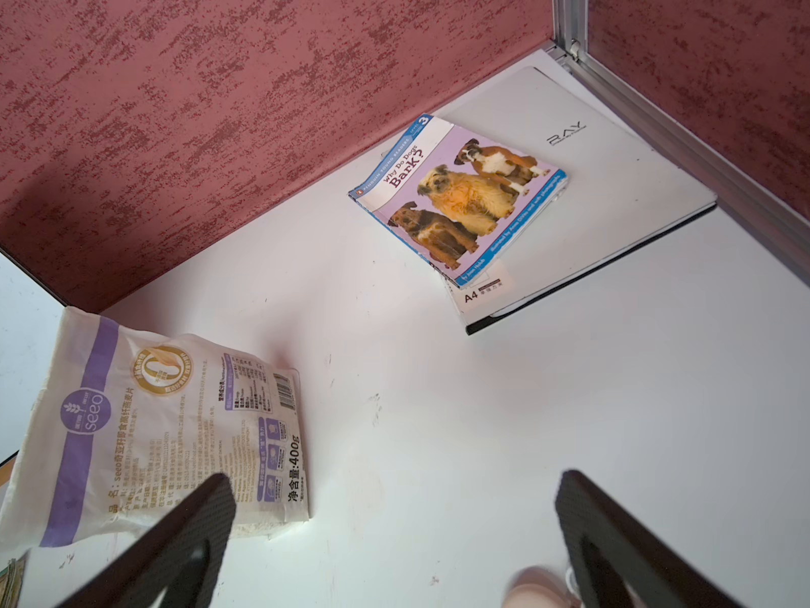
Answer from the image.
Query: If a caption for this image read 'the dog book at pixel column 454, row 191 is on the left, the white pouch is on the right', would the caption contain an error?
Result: yes
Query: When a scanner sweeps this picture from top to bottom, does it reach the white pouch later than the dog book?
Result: yes
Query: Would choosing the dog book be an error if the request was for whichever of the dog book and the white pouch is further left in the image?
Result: yes
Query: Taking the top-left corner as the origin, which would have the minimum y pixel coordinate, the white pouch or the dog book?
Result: the dog book
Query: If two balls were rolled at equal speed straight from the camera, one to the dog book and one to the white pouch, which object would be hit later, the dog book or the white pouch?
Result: the dog book
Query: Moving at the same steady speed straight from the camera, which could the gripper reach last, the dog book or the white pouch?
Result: the dog book
